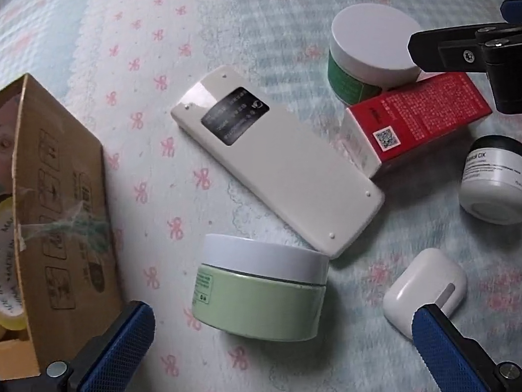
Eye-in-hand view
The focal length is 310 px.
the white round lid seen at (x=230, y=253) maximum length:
6.3 centimetres
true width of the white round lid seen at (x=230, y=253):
1.5 centimetres
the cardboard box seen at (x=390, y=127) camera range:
18.2 centimetres
